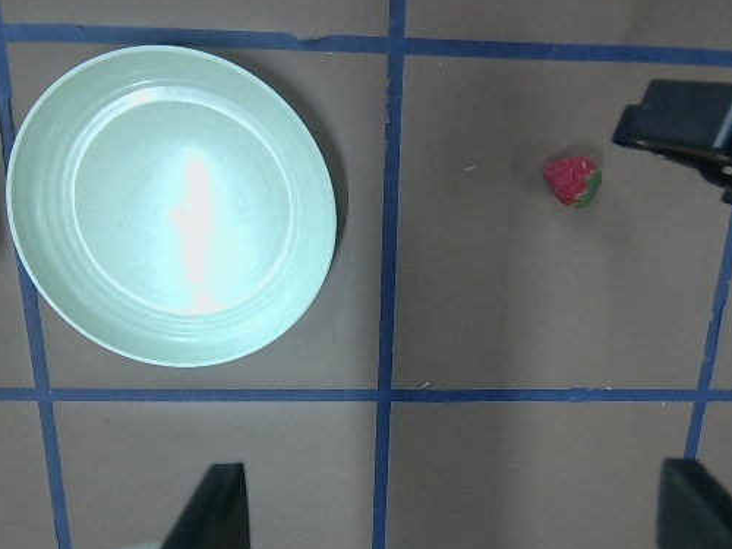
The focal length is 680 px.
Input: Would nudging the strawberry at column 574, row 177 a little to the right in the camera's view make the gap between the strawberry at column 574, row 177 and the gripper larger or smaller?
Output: larger
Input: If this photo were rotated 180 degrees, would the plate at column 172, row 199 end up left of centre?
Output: no
